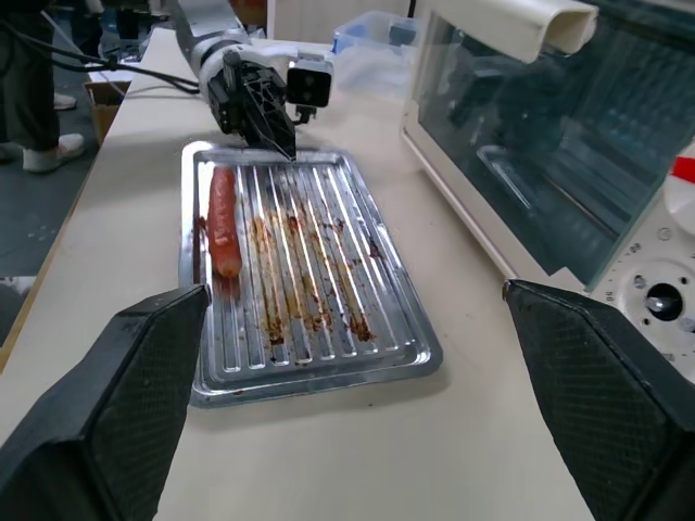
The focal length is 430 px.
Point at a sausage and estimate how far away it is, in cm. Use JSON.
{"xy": [223, 239], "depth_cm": 28.5}
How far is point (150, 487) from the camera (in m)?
0.068
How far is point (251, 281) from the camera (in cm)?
28.4
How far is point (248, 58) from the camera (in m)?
0.373
